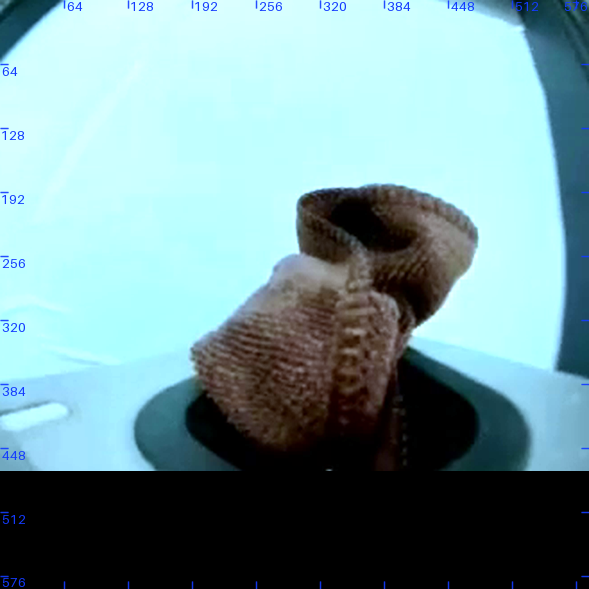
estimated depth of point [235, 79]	208 mm.
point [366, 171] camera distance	171 mm.
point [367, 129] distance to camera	181 mm.
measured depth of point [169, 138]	195 mm.
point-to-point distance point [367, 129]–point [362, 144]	14 mm.
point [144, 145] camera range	195 mm.
